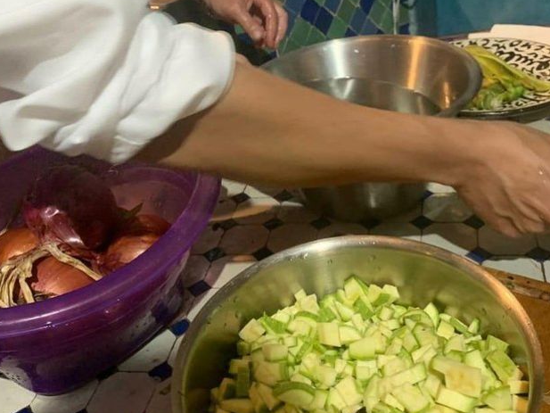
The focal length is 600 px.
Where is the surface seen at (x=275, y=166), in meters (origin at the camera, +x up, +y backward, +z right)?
(0.03, -0.47, 0.00)

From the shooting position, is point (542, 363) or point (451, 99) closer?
point (542, 363)

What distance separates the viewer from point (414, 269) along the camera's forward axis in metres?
0.64

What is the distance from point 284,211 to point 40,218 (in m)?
0.34

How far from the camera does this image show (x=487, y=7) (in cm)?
138

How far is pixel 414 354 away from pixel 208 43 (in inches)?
14.9

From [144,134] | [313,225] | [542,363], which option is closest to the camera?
[144,134]

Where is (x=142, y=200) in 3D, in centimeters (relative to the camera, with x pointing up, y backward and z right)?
(1, -77, -17)

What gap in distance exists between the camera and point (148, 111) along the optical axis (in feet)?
1.22

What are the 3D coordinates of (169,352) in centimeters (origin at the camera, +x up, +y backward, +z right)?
(-17, -69, -12)

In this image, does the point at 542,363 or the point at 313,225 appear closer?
the point at 542,363

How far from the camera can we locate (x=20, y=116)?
0.36 m

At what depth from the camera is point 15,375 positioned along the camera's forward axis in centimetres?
62

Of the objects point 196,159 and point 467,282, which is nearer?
point 196,159

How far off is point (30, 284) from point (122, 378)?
0.50 ft

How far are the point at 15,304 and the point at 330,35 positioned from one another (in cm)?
88

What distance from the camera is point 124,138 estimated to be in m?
0.38

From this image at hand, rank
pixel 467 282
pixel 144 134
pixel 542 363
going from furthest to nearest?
1. pixel 467 282
2. pixel 542 363
3. pixel 144 134

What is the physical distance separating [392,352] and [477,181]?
0.19m

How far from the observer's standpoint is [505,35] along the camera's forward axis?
1152 millimetres

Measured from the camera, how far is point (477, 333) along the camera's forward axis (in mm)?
619

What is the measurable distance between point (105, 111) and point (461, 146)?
0.31 metres

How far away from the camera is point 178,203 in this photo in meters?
0.74
